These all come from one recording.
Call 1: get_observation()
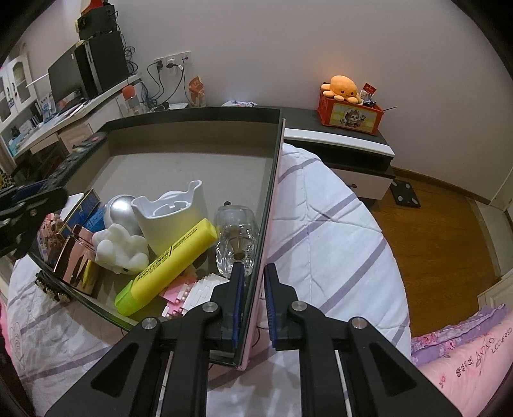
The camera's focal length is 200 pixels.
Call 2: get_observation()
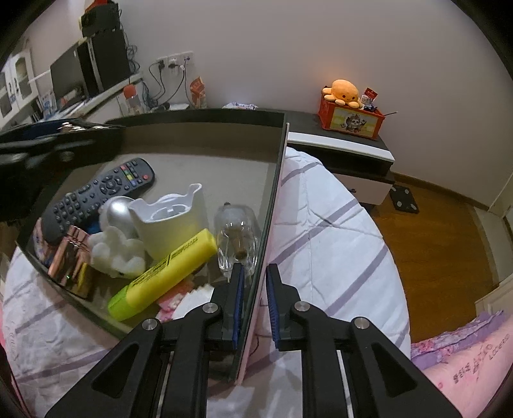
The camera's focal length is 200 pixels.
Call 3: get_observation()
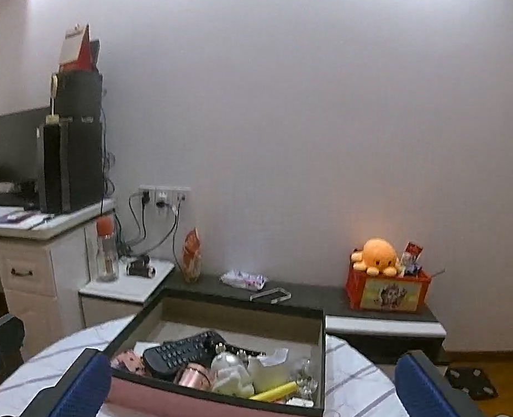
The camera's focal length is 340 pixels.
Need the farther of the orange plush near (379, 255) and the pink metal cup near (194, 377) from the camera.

The orange plush is further away.

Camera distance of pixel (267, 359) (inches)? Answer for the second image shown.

Somewhere near 4.4 inches.

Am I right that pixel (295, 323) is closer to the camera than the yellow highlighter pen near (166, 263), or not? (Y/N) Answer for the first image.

Y

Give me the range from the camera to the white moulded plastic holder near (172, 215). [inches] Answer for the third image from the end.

It's 4.7 inches away.

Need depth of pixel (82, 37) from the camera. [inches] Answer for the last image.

Roughly 45.5 inches from the viewpoint.

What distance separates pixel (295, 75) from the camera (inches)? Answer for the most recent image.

Pixel (295, 75) sits about 53.8 inches away.

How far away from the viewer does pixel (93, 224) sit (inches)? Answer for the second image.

Depth: 6.1 inches.

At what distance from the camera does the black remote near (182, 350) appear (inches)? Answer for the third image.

Close to 16.6 inches.

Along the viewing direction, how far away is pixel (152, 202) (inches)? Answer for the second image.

Estimated at 7.5 inches.

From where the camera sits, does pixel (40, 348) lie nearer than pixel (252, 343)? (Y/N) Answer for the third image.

N

